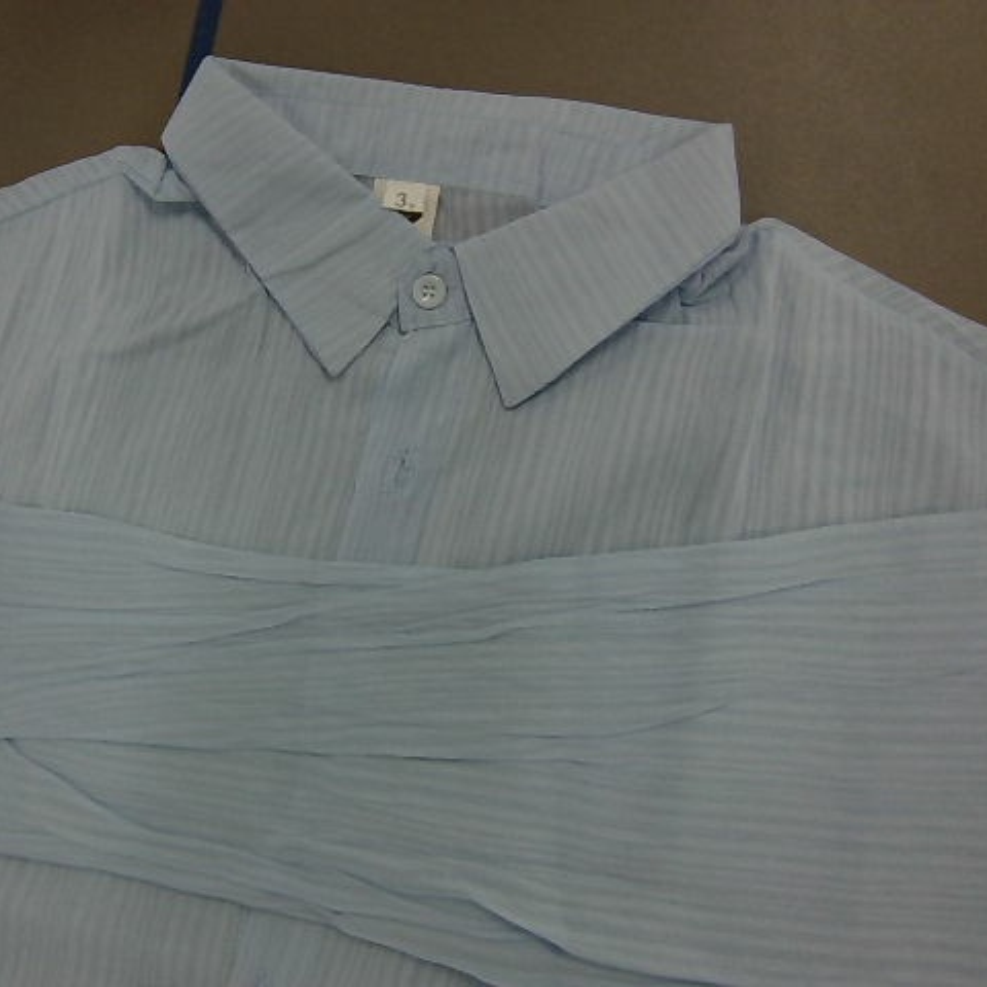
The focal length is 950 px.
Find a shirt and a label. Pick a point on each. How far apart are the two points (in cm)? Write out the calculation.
Shirt: pixel (192, 344), depth ≈ 36.0 cm
Label: pixel (416, 200), depth ≈ 35.6 cm
Offset in the image plane ≈ 10.0 cm
Depth offset = 36.0 - 35.6 = 0.4 cm
Distance = √(offset in the image plane² + depth offset²) = √(10.0² + 0.4²) = 10.0 cm
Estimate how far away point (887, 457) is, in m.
0.318
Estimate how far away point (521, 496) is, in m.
0.332
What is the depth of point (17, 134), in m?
0.387
